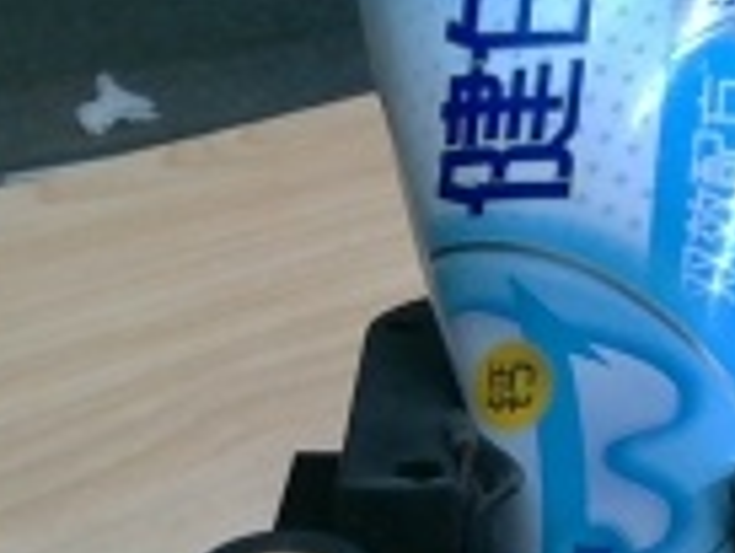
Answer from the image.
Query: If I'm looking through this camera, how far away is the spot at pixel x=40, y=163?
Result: ~131.4 cm.
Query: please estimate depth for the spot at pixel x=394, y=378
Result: ~9.1 cm.
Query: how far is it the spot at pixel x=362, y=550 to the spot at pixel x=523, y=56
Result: ~3.4 cm.
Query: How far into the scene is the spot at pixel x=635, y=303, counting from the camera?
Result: ~7.9 cm.
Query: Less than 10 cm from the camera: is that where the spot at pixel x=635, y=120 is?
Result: Yes.
